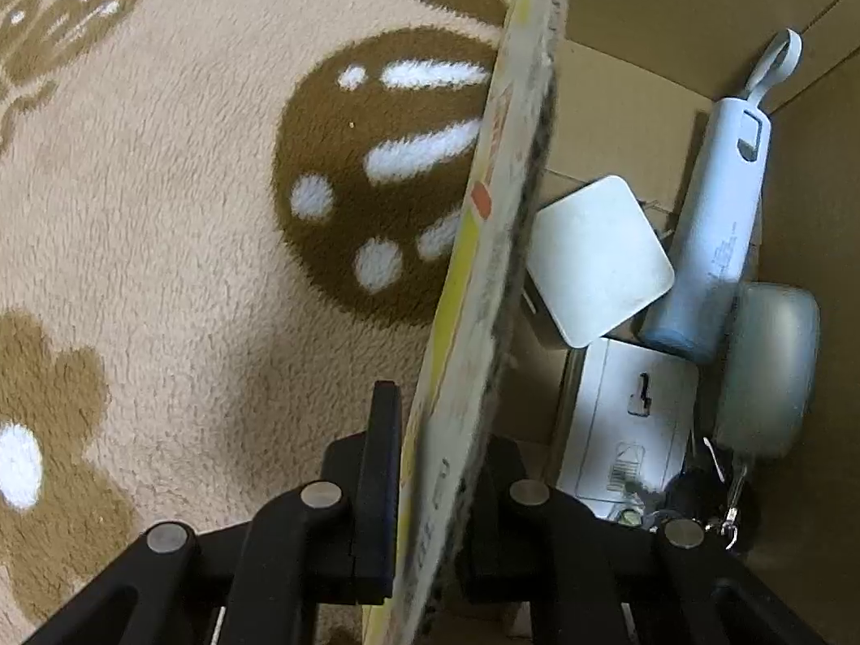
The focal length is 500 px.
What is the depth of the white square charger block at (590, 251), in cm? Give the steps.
Actual size: about 4.4 cm
Endpoints: (562, 198), (626, 319)
Size in pixels = sqrt((626 - 562)^2 + (319 - 198)^2) = 137 px
Depth = focal length * actual size / size in pixels = 500 * 4.4 / 137 = 16.1 cm
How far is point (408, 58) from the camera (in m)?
0.189
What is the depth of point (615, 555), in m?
0.068
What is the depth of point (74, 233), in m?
0.162
